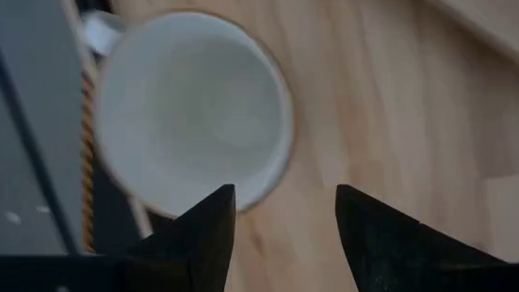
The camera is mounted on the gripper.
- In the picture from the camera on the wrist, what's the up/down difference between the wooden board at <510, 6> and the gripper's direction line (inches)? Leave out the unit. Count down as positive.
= -3
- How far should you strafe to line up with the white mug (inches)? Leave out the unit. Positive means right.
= -3
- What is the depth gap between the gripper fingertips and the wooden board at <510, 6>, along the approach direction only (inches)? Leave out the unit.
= 3
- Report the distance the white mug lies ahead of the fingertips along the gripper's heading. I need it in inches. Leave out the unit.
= 6
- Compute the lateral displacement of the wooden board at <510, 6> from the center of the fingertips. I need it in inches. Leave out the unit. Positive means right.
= 5
